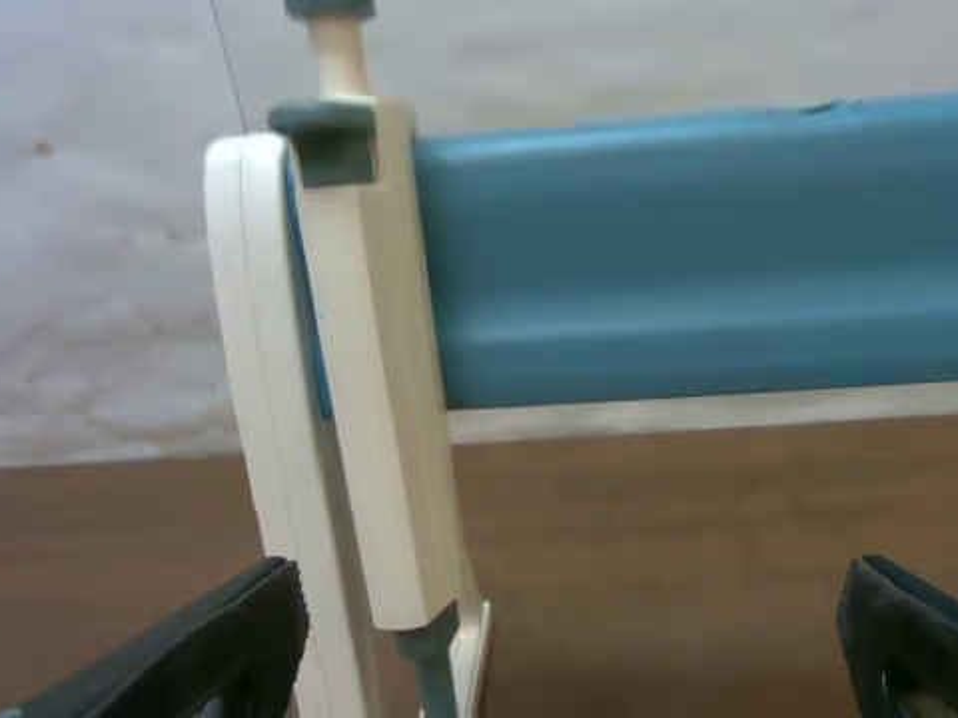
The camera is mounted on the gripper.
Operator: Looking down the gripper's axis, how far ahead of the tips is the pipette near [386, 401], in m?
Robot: Estimated 0.052 m.
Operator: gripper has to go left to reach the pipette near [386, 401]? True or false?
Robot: True
